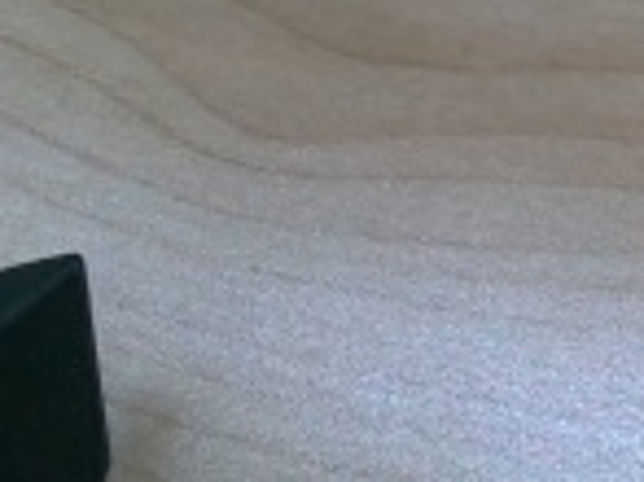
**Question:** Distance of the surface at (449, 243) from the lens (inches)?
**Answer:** about 5 inches

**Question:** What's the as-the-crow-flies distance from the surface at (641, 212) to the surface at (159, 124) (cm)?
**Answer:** about 7 centimeters

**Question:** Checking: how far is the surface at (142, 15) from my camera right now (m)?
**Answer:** about 0.14 meters

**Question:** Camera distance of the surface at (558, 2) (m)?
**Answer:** about 0.14 meters

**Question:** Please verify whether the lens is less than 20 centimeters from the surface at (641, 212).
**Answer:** yep

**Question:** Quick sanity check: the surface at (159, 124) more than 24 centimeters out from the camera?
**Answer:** nope

